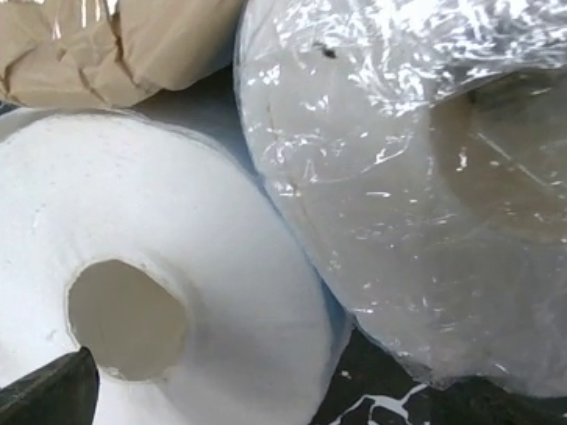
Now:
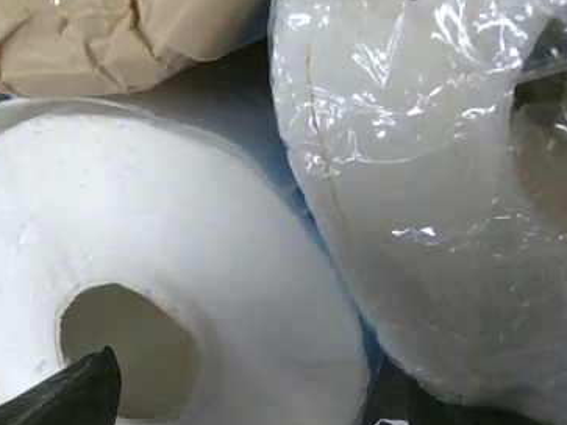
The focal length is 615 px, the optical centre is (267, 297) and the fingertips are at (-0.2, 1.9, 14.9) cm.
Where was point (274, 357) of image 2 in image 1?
[252, 320]
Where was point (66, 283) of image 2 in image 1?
[73, 260]
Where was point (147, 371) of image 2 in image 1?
[143, 337]
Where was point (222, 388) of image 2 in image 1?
[208, 349]
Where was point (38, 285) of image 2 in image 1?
[48, 262]
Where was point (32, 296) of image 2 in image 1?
[43, 272]
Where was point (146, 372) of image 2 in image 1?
[142, 338]
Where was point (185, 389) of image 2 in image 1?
[175, 352]
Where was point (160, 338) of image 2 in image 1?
[153, 307]
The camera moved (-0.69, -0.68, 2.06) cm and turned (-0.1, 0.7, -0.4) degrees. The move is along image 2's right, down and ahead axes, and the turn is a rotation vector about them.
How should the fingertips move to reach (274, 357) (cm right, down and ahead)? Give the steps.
Same point in image 1: (252, 320)
Lens distortion: small
With the camera's turn undone = (252, 320) rotated by (0.1, -0.7, 0.4) degrees = (244, 319)
Shift in y = 319 − 357 = -38 px
Pixels from centre = 319 − 297 = 22 px
Depth = (focal length × move down − pixels from centre × move ahead) / shift = (615 × (-0.68) − 22 × 2.06) / (-38) = (-418.2 − 45.32) / (-38) = -463.52 / (-38) = 12.2 cm
Right of the camera = (x − centre x) × depth / focal length = (274 − 267) × 12.2 / 615 = 0.1 cm
Down from the camera = (y − centre y) × depth / focal length = (357 − 297) × 12.2 / 615 = 1.2 cm
From the fingertips = (right, down, depth) − fingertips = (0.1, 1.2, 12.2) − (-0.2, 1.9, 14.9) = (0.3, -0.7, -2.7) cm
Between the fingers? no
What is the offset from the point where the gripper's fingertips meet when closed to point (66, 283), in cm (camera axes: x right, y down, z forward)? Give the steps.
Same point in image 1: (73, 260)
Lens distortion: small
With the camera's turn undone = (73, 260) rotated by (0.1, -0.7, 0.4) degrees = (65, 257)
Shift in y = 257 − 283 = -26 px
Pixels from centre = 257 − 297 = -40 px
Depth = (focal length × move down − pixels from centre × move ahead) / shift = (615 × (-0.68) − (-40) × 2.06) / (-26) = (-418.2 − (-82.4)) / (-26) = -335.8 / (-26) = 12.9 cm
Right of the camera = (x − centre x) × depth / focal length = (66 − 267) × 12.9 / 615 = -4.2 cm
Down from the camera = (y − centre y) × depth / focal length = (283 − 297) × 12.9 / 615 = -0.3 cm
From the fingertips = (right, down, depth) − fingertips = (-4.2, -0.3, 12.9) − (-0.2, 1.9, 14.9) = (-4.0, -2.2, -2.0) cm
Between the fingers? no
